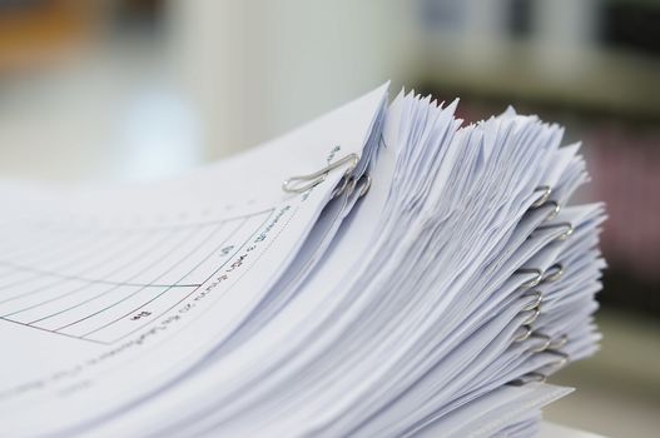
(1) Measure the width of the silver binder clip at (x=321, y=177) from the image. Tell me briefly.
Solution: For the silver binder clip at (x=321, y=177), the width is 9mm.
(2) Range to the silver binder clip at (x=321, y=177)? Tell me briefly.
Solution: The silver binder clip at (x=321, y=177) sits 467mm from the camera.
